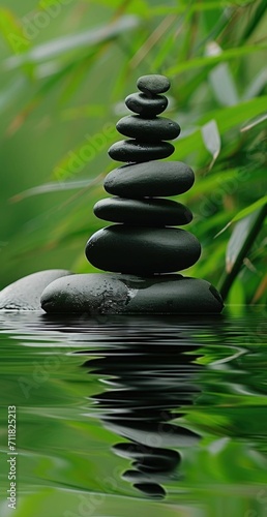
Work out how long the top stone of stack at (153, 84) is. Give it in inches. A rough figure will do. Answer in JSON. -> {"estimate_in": 1}
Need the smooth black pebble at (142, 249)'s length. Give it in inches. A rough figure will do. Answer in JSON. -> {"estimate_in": 4}
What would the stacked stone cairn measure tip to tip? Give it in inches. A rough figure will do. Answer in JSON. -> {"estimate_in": 8}
